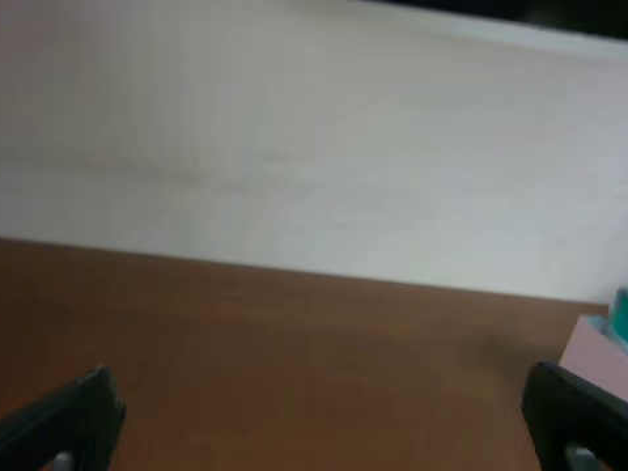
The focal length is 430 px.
Guess how far the spot at pixel (206, 287) is from the lens.
Options: 26.9 cm | 123.8 cm | 57.7 cm
Answer: 57.7 cm
the depth at the spot at pixel (542, 305)?
Options: 65.2 cm | 147.2 cm | 98.0 cm | 43.4 cm
Answer: 65.2 cm
hey which is further back, the spot at pixel (192, 28) or the spot at pixel (203, 233)
Options: the spot at pixel (192, 28) | the spot at pixel (203, 233)
Answer: the spot at pixel (203, 233)
please estimate depth for the spot at pixel (382, 136)
Options: 29.2 cm | 14.4 cm | 59.2 cm
Answer: 59.2 cm
The spot at pixel (556, 250) — depth?
Options: 45.6 cm | 31.8 cm | 65.2 cm | 93.4 cm
Answer: 65.2 cm
What distance separates the spot at pixel (157, 107) from the camera?
Options: 58.1 cm | 94.9 cm
Answer: 58.1 cm
